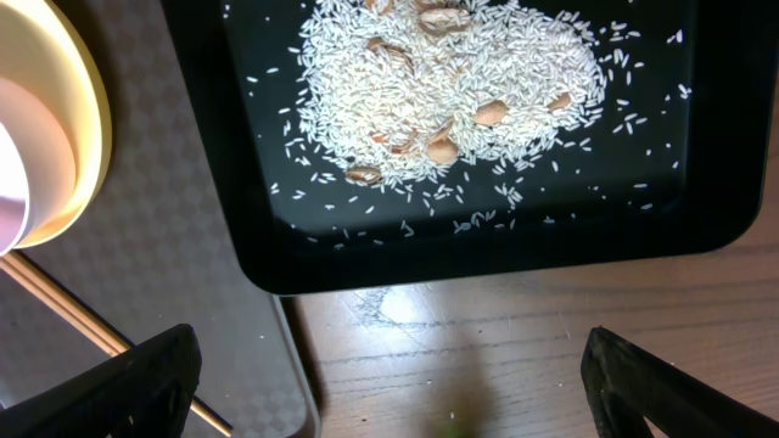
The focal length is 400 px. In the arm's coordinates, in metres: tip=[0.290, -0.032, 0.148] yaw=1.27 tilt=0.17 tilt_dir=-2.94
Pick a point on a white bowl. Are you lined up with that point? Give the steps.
White bowl: at (37, 152)
Going straight down, the gripper lands at: (408, 203)
Gap right in the image ≈ -0.206 m
Gap up in the image ≈ 0.033 m
Image right, in the arm's axes = (cos(yaw), sin(yaw)) = (cos(1.27), sin(1.27)) = (0.296, 0.955)
Image up, in the arm's axes = (-sin(yaw), cos(yaw)) = (-0.955, 0.296)
Move = gap right × image right + gap up × image up = -0.206 × (0.296, 0.955) + 0.033 × (-0.955, 0.296) = (-0.092, -0.187) m
Target = tip + move = (0.290, -0.032) + (-0.092, -0.187) = (0.198, -0.219) m
Length of the move = √((-0.092)² + (-0.187)²) = 0.208 m
Lined up (within 0.02 m)? 0.208 ≥ 0.02, so no
